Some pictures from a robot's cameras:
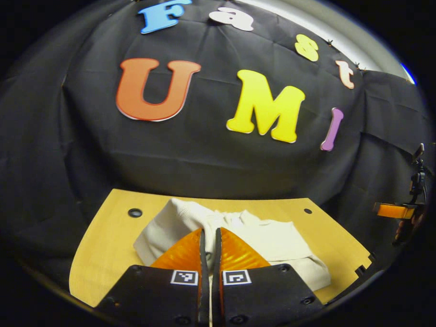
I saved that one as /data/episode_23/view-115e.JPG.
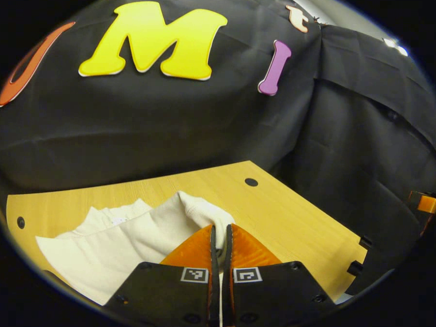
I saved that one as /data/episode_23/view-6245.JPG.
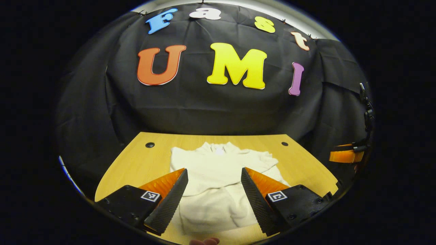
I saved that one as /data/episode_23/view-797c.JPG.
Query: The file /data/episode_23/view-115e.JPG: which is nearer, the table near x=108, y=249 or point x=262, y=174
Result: The table near x=108, y=249, it seems.
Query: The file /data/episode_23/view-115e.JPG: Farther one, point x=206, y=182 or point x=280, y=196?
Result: It's point x=280, y=196.
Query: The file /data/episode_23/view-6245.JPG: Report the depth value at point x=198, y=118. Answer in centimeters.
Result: It's 44.7 cm away.
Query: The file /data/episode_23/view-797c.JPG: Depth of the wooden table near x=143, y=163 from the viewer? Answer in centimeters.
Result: Roughly 34.2 cm.
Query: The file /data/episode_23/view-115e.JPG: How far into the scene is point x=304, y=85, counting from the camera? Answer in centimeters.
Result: I'd estimate 55.3 cm.
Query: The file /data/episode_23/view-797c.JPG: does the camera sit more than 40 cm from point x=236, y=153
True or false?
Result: True.
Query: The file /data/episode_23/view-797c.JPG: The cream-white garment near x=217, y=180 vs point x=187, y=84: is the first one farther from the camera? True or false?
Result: False.
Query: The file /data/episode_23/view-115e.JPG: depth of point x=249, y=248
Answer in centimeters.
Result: It's 9.5 cm away.
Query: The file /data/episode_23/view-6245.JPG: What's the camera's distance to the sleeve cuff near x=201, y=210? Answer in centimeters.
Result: Somewhere near 15.2 cm.
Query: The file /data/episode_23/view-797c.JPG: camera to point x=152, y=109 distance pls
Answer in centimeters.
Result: About 54.9 cm.
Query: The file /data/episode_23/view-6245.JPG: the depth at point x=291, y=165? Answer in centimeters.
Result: Approximately 86.6 cm.
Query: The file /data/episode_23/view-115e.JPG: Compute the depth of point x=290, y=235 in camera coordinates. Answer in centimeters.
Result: 49.4 cm or so.
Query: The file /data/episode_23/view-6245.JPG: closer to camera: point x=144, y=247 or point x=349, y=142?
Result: Point x=144, y=247, by the look of it.
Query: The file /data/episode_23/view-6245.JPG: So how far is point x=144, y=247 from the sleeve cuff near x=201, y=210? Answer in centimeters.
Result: Close to 13.6 cm.
